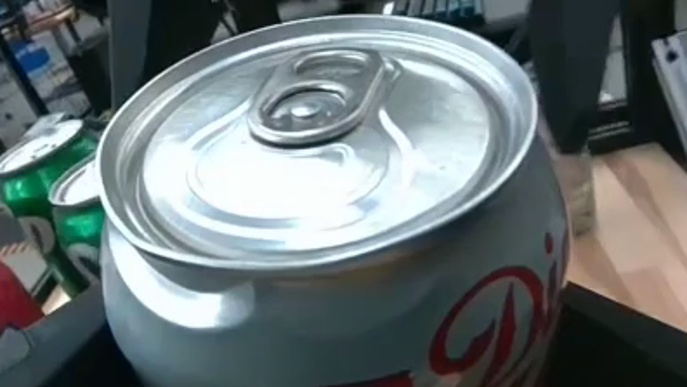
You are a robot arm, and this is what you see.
[request] How far is point [406, 344] from where the picture was taken? Answer in inches. Tell me briefly.
[reply] From where the picture was taken, point [406, 344] is about 2.4 in away.
[request] Report the depth value at point [65, 144]. Answer in inches. Tell me briefly.
[reply] Point [65, 144] sits 11.1 in from the camera.
[request] I want the one farther from the camera, point [157, 2] or point [509, 85]. Tell me briefly.
[reply] When point [157, 2] and point [509, 85] are compared by camera distance, the farther is point [157, 2].
[request] what is distance of point [98, 275] to the camera
Answer in inches. Tell me briefly.
[reply] Point [98, 275] is at a depth of 8.7 in.
